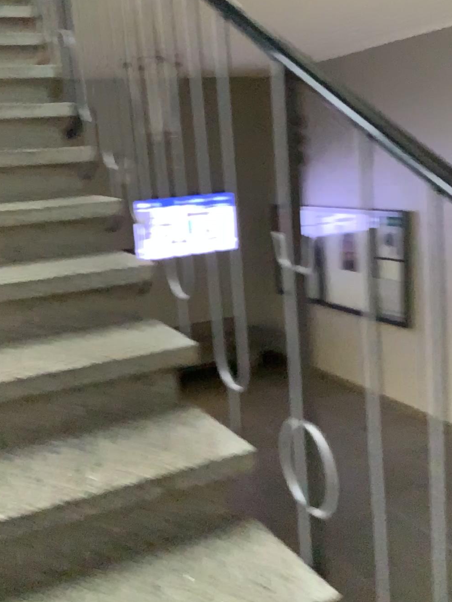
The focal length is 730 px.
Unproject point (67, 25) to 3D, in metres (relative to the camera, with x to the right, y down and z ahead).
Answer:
(-0.61, -1.05, 2.74)

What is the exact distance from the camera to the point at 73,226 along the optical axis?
2200 mm

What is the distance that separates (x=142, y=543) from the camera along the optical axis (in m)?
1.45

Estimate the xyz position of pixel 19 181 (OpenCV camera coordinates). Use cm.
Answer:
(-68, -39, 238)

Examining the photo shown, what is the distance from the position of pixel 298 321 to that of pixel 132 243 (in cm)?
72

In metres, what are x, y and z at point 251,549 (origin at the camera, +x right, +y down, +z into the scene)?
(0.05, 0.48, 1.43)

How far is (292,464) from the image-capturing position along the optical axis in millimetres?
1370

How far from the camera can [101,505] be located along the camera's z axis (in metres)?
1.40

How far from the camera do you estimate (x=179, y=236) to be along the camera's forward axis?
174 centimetres

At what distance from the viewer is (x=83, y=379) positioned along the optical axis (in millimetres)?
1654

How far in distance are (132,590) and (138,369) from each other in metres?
0.52

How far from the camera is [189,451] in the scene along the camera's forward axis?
1.51 meters

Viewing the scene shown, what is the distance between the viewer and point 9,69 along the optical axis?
2.87 m

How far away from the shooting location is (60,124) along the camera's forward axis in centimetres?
263

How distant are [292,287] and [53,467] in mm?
603

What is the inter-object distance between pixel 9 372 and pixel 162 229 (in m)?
0.50
